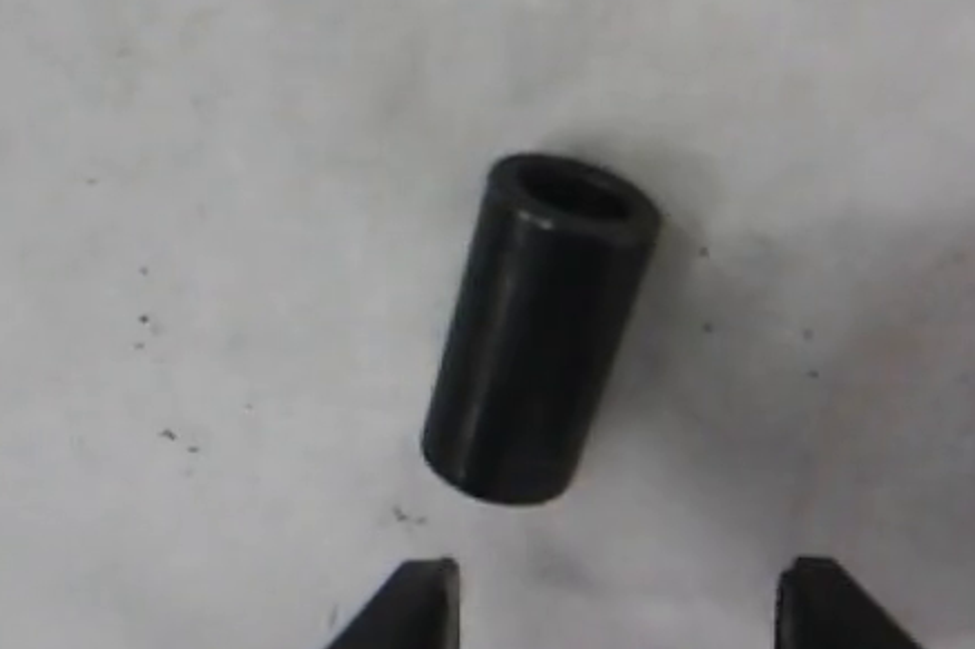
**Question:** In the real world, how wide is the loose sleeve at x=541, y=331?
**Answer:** 18 mm

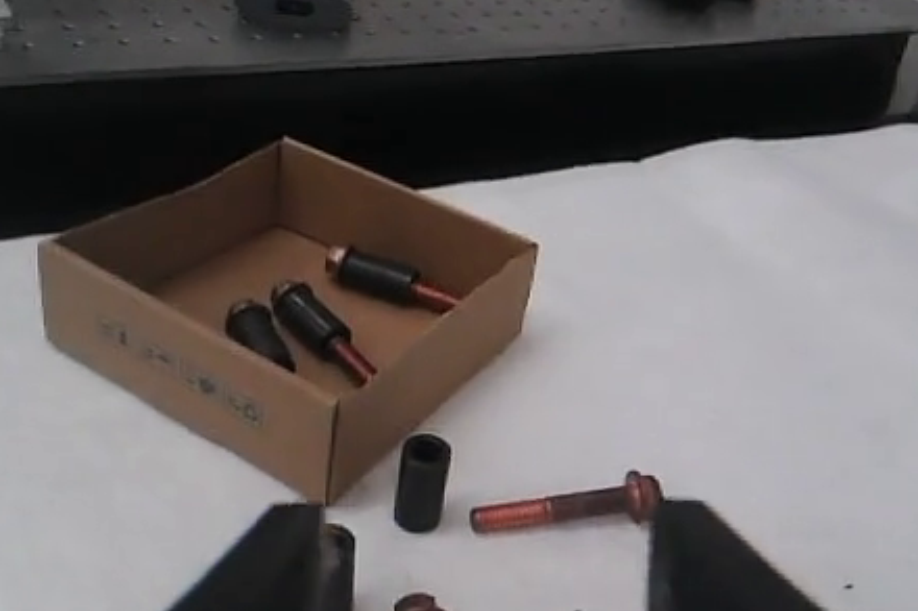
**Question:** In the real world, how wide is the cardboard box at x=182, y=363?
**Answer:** 158 mm

